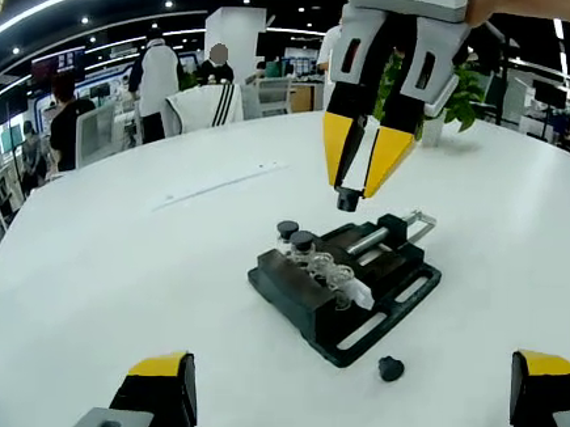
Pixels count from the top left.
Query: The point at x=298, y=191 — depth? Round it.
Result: 47 centimetres.
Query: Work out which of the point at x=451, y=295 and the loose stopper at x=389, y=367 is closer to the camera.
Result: The loose stopper at x=389, y=367.
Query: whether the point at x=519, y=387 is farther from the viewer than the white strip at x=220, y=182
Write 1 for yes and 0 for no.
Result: 0
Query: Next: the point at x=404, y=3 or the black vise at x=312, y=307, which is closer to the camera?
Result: The point at x=404, y=3.
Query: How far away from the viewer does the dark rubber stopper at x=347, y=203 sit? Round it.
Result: 18 centimetres.
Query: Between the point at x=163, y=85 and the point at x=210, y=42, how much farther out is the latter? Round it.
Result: 243 centimetres.
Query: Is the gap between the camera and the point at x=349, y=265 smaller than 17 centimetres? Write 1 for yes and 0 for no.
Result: 0
